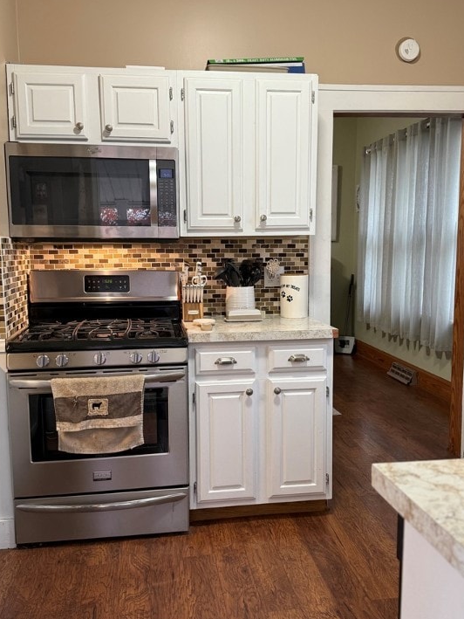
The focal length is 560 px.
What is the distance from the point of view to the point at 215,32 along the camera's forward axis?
295 cm

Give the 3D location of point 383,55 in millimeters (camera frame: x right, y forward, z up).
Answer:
(830, 3080, 1391)

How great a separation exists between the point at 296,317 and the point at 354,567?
1.21 meters

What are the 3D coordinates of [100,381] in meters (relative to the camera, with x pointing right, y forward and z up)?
(-0.56, 2.37, -0.31)

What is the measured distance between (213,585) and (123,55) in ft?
8.30

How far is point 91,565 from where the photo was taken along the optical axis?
7.60 feet

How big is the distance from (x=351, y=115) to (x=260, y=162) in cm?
79

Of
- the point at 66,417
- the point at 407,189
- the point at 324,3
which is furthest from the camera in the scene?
the point at 407,189

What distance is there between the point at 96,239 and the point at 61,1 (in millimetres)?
1208

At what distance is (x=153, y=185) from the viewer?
2.64 metres

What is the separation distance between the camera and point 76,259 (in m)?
2.92

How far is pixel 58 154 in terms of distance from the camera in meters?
2.58

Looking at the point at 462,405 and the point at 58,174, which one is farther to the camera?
the point at 462,405

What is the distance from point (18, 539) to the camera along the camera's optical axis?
244 cm

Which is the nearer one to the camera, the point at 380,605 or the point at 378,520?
the point at 380,605

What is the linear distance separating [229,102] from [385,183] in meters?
3.19

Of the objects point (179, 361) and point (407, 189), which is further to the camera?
point (407, 189)

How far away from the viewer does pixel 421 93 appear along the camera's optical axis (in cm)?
312

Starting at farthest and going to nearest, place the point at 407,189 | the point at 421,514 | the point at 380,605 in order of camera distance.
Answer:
the point at 407,189, the point at 380,605, the point at 421,514

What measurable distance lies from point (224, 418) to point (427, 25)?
2398 millimetres

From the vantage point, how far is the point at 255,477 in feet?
8.68

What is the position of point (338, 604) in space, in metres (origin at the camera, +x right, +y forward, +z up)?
(0.39, 2.02, -1.08)

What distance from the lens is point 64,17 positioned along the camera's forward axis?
2842mm
